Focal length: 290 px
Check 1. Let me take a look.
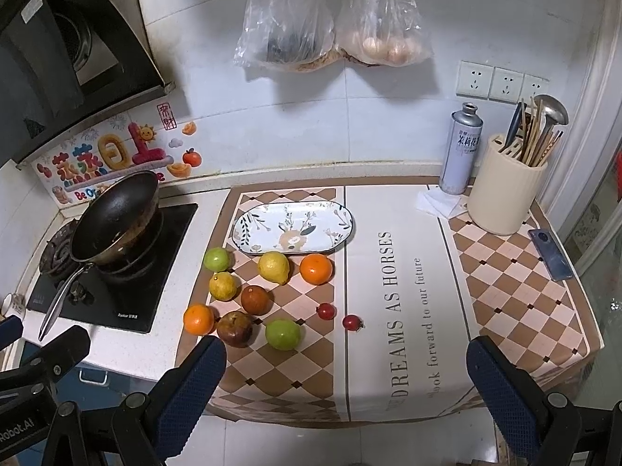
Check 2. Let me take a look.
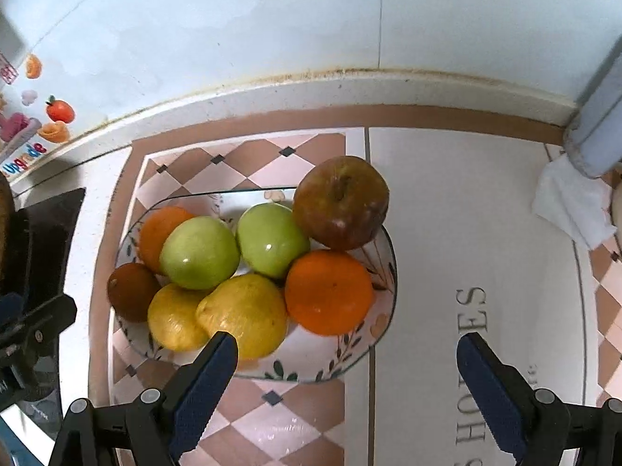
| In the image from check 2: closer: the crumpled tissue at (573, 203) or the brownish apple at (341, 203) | brownish apple |
